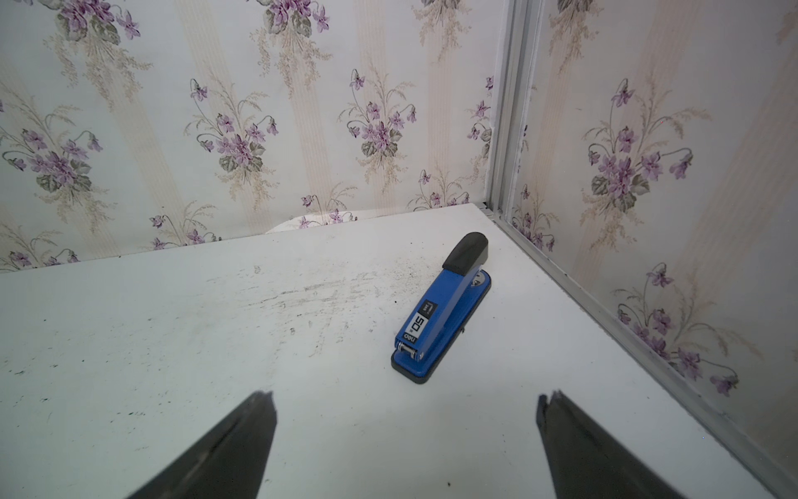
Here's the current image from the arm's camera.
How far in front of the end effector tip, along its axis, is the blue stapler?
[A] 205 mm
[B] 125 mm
[B]
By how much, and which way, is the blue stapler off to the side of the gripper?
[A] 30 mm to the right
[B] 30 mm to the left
[A]
